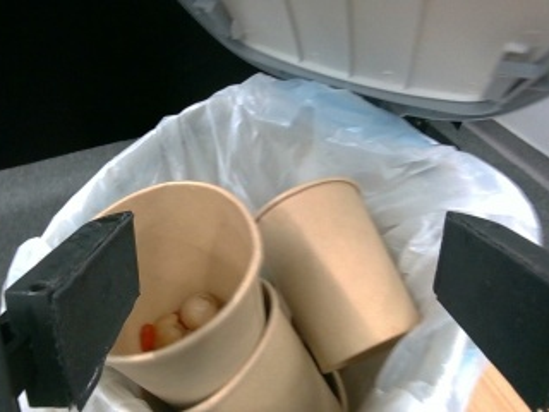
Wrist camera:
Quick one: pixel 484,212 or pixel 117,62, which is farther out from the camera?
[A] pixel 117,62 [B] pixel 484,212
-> A
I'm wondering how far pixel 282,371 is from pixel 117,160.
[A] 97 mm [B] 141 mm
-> B
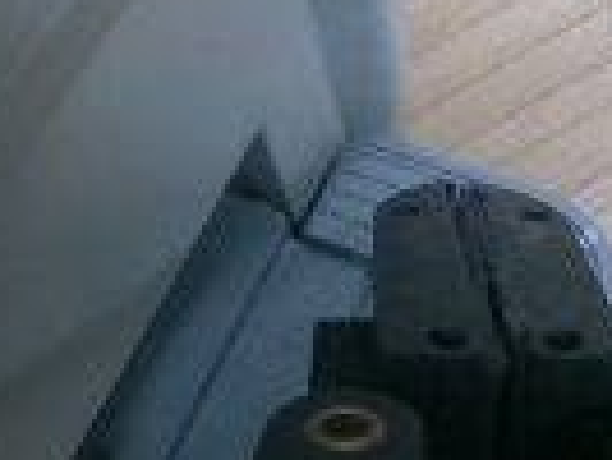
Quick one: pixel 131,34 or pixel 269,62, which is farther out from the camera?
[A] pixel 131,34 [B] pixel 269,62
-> B
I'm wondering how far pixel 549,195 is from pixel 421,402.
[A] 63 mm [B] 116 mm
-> A
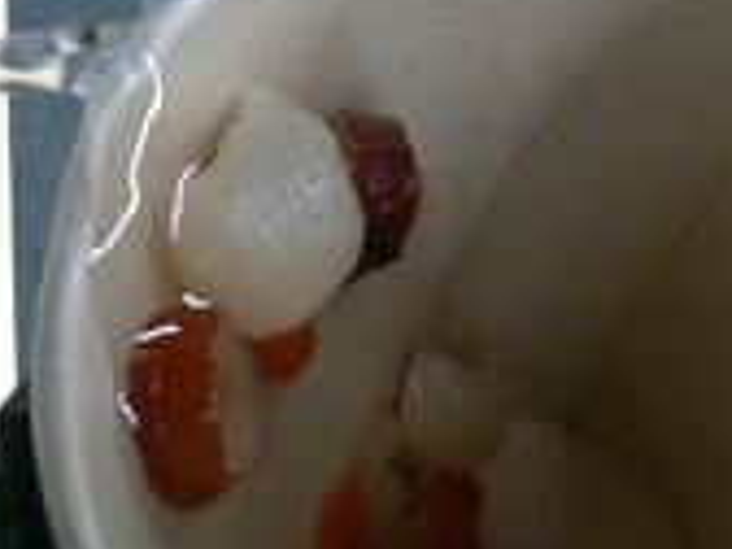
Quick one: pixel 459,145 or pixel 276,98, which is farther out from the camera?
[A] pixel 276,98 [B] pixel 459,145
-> B
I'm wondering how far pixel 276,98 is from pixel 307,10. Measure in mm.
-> 9 mm.
